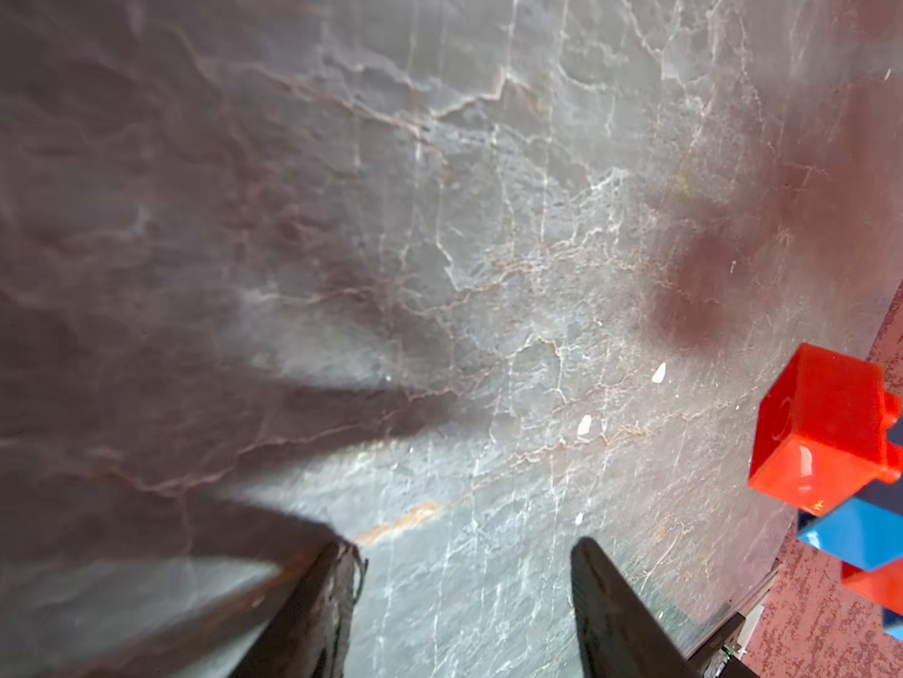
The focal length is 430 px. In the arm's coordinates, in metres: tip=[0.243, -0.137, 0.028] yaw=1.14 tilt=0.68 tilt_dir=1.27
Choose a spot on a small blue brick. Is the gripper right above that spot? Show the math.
Small blue brick: at (895, 519)
Where the gripper would land: (417, 512)
Offset right in the image ≈ 0.097 m
Offset up in the image ≈ -0.004 m
Image right, in the arm's axes = (cos(yaw), sin(yaw)) = (cos(1.14), sin(1.14)) = (0.418, 0.909)
Image up, in the arm's axes = (-sin(yaw), cos(yaw)) = (-0.909, 0.418)
Move = offset right · image right + offset up · image up = 0.097 · (0.418, 0.909) + (-0.004) · (-0.909, 0.418) = (0.044, 0.087) m
New position = tip + move = (0.243, -0.137) + (0.044, 0.087) = (0.287, -0.050) m
Length of the move = √(0.044² + 0.087²) = 0.097 m
Lined up (within 0.02 m)? 0.097 ≥ 0.02, so no
